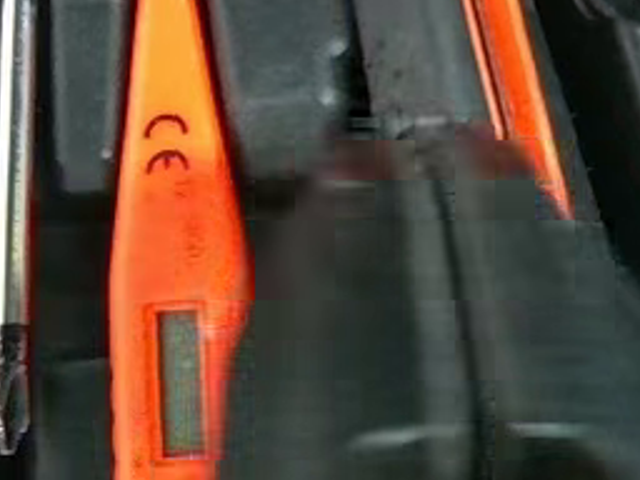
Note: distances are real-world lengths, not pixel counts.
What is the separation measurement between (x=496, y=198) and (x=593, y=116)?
0.072 meters

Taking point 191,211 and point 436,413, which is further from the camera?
point 191,211

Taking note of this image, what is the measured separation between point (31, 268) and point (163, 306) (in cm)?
1.8

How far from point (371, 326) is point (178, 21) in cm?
7.6

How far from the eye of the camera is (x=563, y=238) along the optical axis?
0.072 m

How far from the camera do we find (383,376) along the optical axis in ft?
0.207

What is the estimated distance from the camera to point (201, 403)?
12.1 centimetres

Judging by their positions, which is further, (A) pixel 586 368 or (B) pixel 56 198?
(B) pixel 56 198

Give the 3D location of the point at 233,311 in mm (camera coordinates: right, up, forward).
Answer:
(-10, -8, 123)

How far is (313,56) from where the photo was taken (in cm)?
12.9

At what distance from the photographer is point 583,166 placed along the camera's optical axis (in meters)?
0.143

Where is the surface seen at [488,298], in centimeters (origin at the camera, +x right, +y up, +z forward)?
(1.1, -0.4, 6.7)

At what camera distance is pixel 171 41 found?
12.9 centimetres

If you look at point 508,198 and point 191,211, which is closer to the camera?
point 508,198

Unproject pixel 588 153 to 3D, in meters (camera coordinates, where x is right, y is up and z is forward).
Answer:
(0.039, 0.013, 0.142)

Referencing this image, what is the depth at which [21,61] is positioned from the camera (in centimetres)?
12.8

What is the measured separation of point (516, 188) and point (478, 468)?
2.3cm

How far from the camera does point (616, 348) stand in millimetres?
66

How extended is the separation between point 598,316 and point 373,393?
0.055 ft

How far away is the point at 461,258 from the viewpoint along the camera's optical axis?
7.0cm

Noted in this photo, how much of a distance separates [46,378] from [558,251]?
7.8 centimetres
